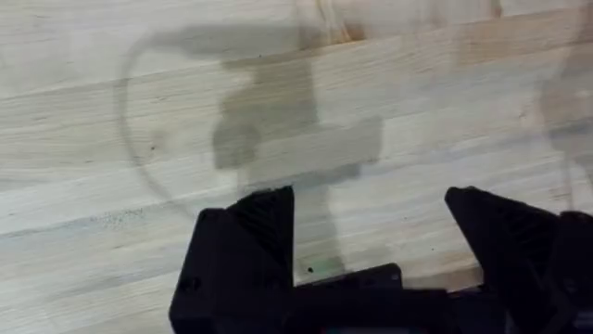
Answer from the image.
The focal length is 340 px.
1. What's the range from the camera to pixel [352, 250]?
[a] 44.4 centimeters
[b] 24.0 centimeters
a
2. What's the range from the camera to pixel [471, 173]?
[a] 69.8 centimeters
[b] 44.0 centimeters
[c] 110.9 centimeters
b
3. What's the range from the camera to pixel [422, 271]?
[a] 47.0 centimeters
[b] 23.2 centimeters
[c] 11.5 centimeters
a
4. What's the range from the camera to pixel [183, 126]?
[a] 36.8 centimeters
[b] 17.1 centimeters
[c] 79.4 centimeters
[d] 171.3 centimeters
a
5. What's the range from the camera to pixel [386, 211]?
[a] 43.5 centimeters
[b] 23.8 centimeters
a
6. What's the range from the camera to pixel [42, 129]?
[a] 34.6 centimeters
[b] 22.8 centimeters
a
